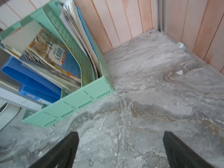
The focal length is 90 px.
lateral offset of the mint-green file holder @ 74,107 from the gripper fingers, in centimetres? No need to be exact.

Left 18 cm

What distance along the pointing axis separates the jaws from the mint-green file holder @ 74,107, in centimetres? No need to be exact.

22 cm

